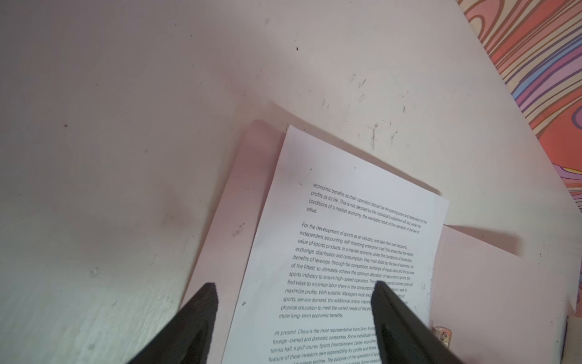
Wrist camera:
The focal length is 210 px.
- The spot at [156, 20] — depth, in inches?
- I'd say 4.4 in.
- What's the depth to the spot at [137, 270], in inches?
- 4.4 in.
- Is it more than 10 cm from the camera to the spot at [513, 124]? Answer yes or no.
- yes
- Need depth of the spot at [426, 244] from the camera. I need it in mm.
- 227 mm from the camera.
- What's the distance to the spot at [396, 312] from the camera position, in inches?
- The depth is 3.0 in.
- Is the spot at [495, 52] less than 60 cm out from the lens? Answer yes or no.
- yes
